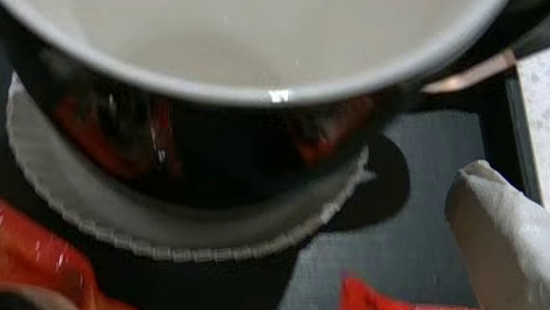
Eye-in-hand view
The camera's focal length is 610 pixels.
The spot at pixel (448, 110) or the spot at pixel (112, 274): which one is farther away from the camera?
the spot at pixel (448, 110)
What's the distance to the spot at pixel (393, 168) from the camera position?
19.6 centimetres
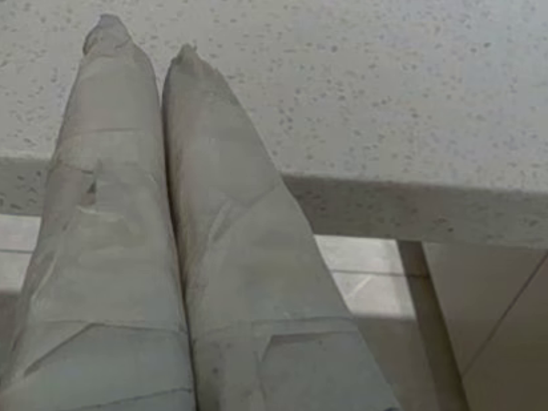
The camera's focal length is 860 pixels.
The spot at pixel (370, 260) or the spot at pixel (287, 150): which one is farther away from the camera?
the spot at pixel (370, 260)
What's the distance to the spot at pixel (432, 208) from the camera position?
38.6 centimetres
